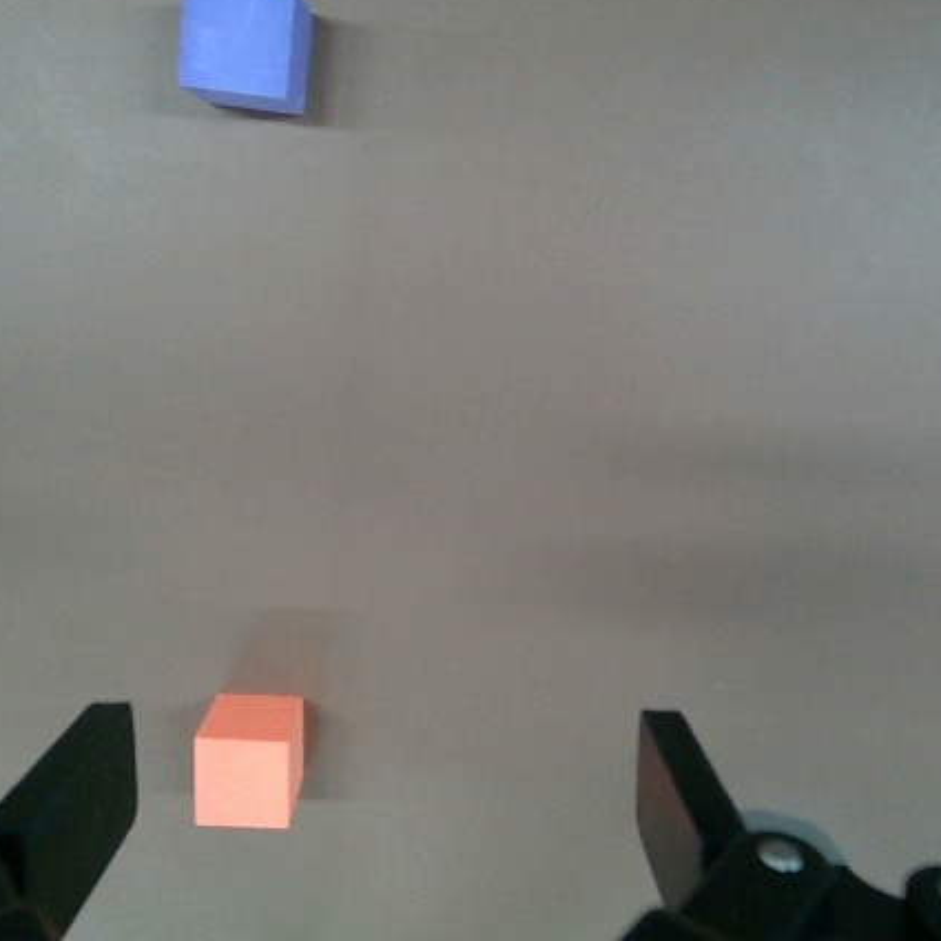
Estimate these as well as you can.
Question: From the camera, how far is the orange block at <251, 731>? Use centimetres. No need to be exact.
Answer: 56 cm

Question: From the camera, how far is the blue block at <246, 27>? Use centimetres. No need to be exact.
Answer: 46 cm

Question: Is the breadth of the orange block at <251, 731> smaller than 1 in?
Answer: No

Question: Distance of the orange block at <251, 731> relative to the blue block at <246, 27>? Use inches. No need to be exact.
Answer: 17 in

